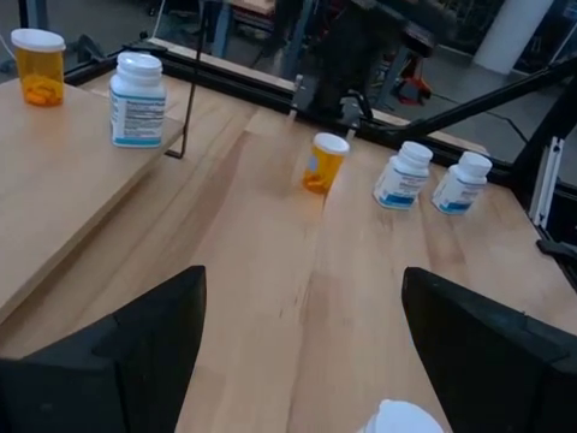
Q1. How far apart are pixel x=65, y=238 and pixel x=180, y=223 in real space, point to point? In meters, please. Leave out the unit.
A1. 0.128

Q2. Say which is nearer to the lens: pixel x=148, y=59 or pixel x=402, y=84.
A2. pixel x=148, y=59

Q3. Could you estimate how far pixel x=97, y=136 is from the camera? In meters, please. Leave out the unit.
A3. 0.388

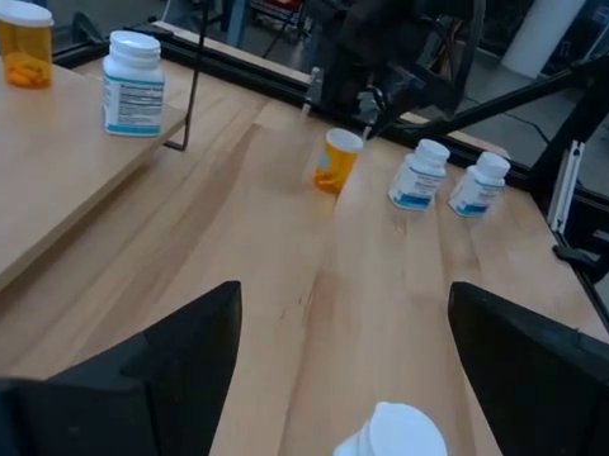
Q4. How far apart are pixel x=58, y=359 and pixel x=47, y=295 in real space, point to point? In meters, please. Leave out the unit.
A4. 0.053

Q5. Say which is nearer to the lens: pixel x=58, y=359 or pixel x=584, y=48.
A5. pixel x=58, y=359

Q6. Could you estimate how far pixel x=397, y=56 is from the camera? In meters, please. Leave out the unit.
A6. 0.365

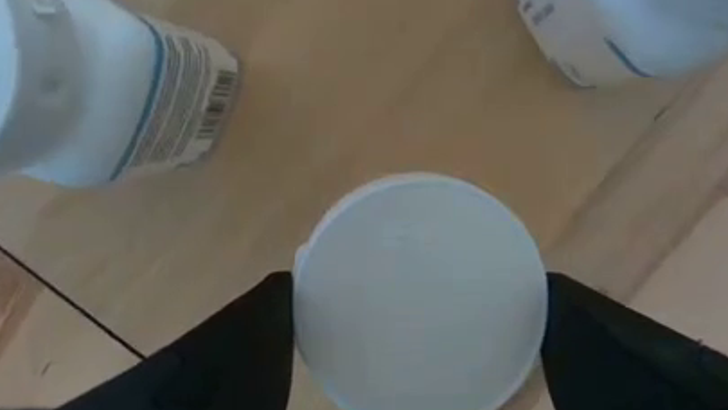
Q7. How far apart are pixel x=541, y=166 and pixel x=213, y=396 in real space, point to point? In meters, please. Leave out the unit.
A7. 0.120

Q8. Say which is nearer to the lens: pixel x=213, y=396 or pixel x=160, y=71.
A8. pixel x=213, y=396

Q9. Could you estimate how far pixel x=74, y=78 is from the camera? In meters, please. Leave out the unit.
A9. 0.094

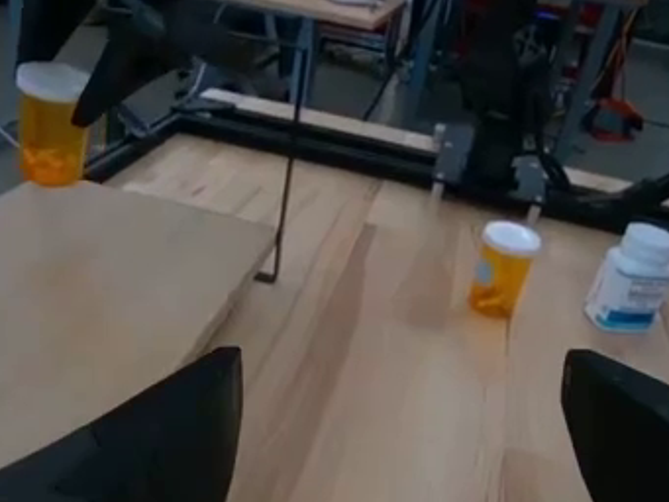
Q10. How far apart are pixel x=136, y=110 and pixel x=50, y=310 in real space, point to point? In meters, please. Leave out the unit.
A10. 0.389

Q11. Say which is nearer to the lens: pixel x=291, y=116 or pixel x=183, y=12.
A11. pixel x=183, y=12

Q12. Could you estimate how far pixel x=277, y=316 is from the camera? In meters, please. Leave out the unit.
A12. 0.469

